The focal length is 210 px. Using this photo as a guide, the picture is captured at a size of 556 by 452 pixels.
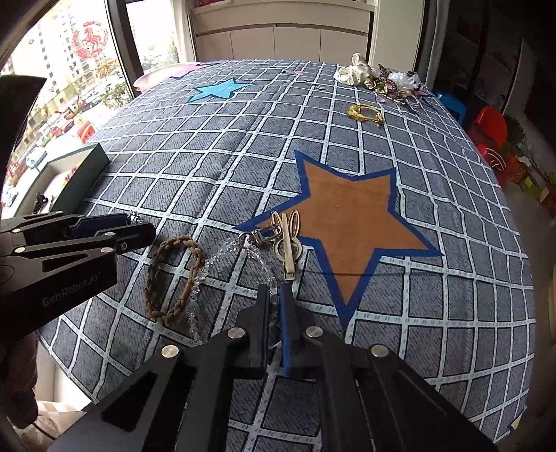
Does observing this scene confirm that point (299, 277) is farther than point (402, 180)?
No

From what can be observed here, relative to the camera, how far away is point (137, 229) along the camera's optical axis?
0.426 feet

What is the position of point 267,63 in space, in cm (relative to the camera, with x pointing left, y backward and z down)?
(1.3, -42.6, -45.9)

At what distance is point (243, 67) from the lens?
0.406 meters

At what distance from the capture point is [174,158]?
20.8 cm

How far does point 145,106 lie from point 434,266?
52.8 centimetres

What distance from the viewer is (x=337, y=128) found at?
22.7cm

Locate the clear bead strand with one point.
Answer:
[205, 274]

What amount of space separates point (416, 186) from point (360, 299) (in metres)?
0.138

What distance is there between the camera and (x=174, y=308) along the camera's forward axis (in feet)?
0.394

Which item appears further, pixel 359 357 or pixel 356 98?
pixel 356 98

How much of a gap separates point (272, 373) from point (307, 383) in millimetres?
22

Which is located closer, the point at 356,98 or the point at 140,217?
the point at 140,217

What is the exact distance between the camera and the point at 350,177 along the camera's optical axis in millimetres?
182

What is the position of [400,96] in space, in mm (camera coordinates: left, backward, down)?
(-261, -306, -288)

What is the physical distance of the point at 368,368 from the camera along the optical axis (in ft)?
0.199

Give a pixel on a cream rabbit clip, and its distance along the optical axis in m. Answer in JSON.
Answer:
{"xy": [288, 243], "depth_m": 0.146}

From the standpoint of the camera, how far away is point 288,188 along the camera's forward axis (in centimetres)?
17.6

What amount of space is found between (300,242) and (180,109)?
0.305 metres
